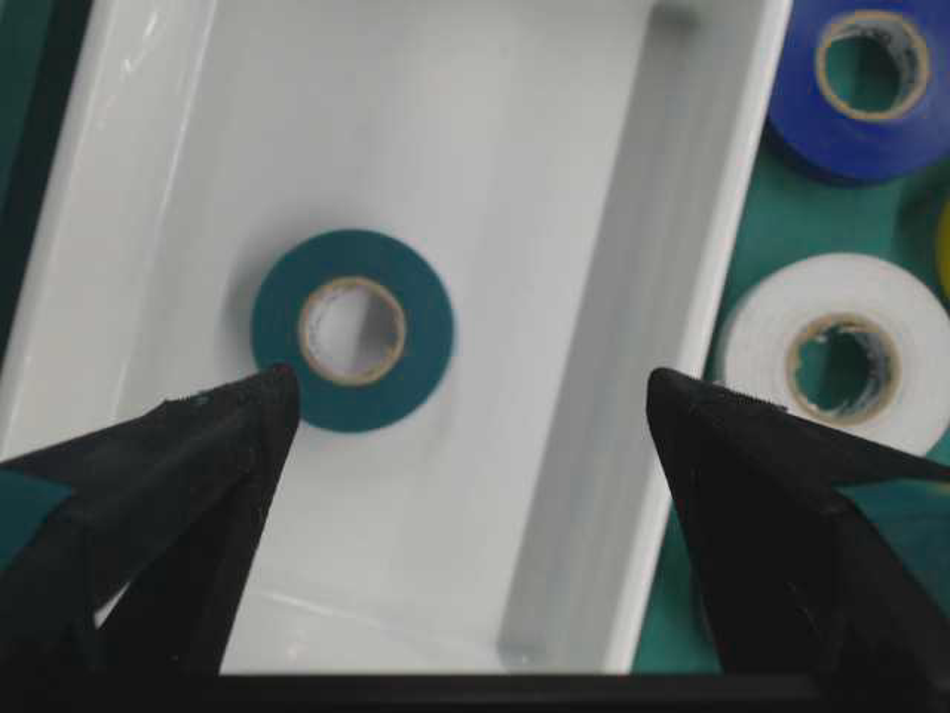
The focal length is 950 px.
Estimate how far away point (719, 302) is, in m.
0.307
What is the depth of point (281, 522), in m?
0.346
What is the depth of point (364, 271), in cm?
32.7
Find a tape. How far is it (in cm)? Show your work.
Position in the image: (351, 308)
Edge pixels: (291, 251), (418, 404)
Size in pixels = sqrt((418 - 291)**2 + (404 - 251)**2) = 199 px
Physical size ~ 6.9 cm
Depth = focal length * physical size / size in pixels = 950 * 6.9 / 199 = 32.9 cm
